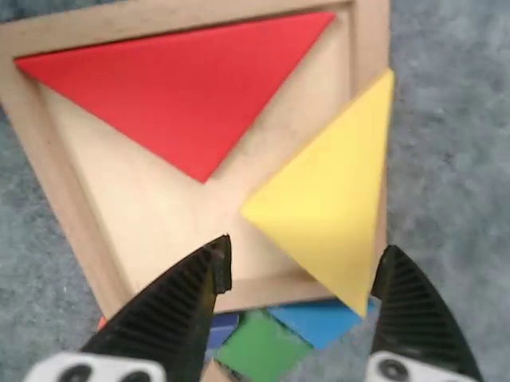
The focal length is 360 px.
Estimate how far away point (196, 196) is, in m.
0.144
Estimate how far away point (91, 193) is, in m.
0.141
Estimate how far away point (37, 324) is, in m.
0.169
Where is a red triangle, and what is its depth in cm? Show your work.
Location: (178, 87)
Edge pixels: (174, 33), (197, 181)
Span in pixels = √((197 - 174)² + (181 - 33)²) = 150 px
Physical span ≈ 4.8 cm
Depth = focal length × physical span / span in pixels = 360 × 4.8 / 150 = 11.5 cm
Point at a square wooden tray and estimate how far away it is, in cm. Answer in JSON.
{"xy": [76, 231], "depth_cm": 13.7}
